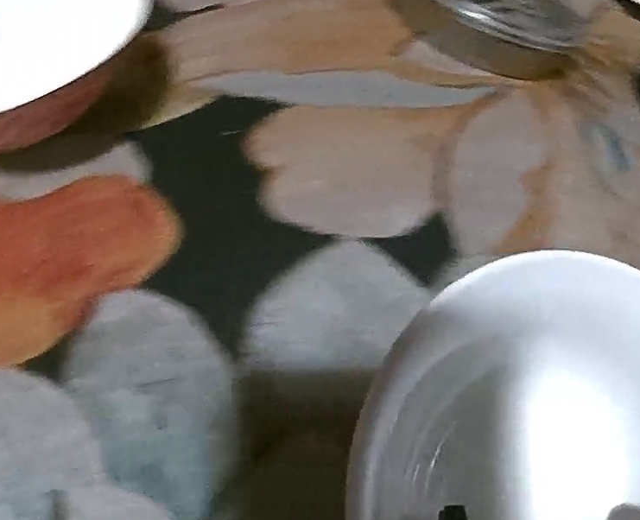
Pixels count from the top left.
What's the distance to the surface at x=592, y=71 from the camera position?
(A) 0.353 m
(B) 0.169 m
(A) 0.353 m
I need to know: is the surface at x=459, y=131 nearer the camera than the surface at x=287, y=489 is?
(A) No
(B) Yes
(A) No
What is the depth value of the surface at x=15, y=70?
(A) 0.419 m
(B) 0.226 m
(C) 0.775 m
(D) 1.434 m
(B) 0.226 m
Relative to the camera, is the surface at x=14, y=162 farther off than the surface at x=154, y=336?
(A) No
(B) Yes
(B) Yes
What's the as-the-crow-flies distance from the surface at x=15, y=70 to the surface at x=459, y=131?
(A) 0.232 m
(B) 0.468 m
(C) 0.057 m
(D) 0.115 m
(A) 0.232 m
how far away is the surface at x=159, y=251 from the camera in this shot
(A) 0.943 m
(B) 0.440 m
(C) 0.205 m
(C) 0.205 m
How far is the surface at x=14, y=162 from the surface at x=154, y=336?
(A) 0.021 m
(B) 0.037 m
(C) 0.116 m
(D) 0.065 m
(C) 0.116 m
